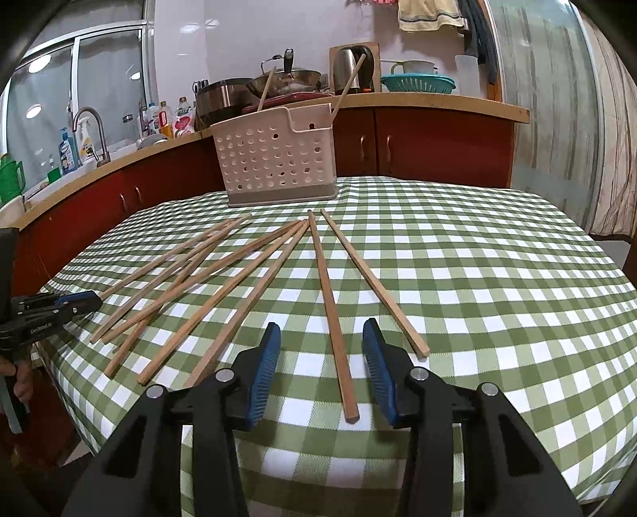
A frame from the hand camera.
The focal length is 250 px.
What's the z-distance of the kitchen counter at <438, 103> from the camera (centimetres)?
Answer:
43.3
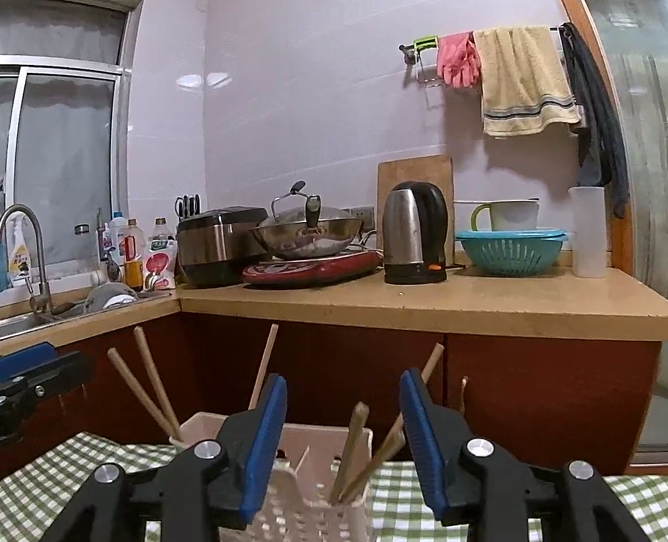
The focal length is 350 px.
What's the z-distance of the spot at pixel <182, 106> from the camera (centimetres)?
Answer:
152.9
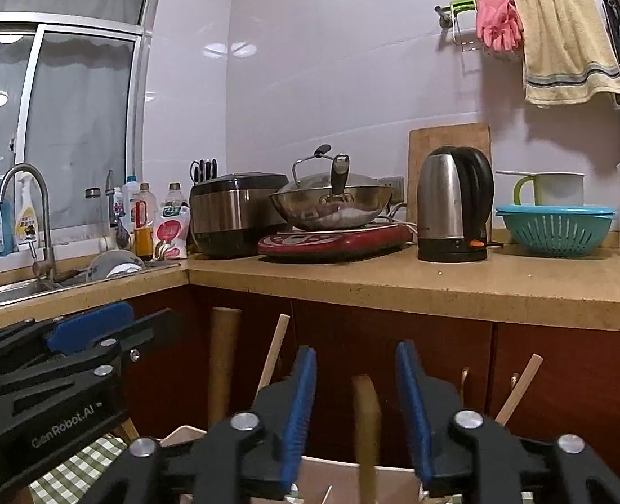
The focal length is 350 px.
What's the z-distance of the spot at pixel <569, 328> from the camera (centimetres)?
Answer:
33.6
